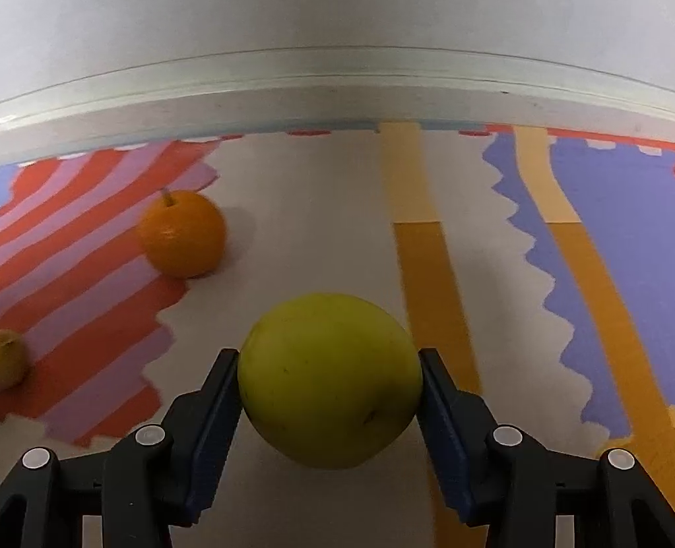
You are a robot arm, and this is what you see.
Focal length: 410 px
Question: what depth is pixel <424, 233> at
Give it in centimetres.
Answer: 19.7cm

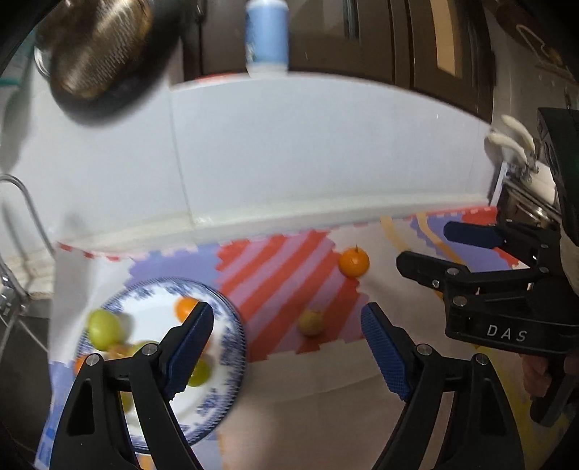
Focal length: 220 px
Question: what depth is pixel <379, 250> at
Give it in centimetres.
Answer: 32.1cm

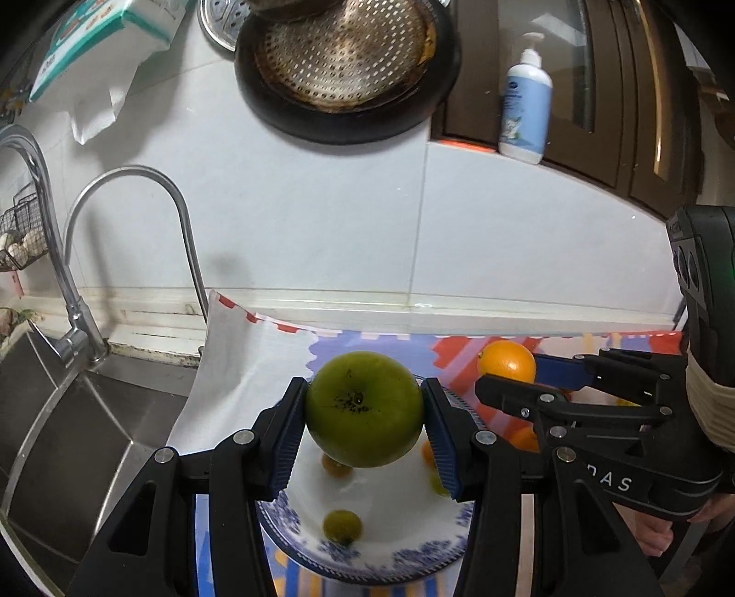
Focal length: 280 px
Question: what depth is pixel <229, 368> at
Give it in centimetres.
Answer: 28.0cm

